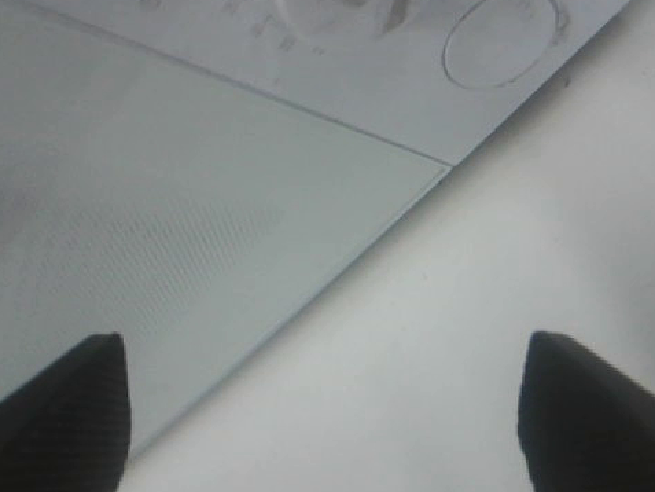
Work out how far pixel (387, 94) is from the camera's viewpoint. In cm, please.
roughly 20.5 cm
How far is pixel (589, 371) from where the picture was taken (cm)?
roughly 10.2 cm
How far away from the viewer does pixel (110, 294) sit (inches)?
roughly 9.7 in
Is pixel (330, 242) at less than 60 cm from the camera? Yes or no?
yes
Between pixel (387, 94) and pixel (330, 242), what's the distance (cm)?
roughly 7.3 cm
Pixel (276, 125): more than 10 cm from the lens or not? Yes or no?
yes
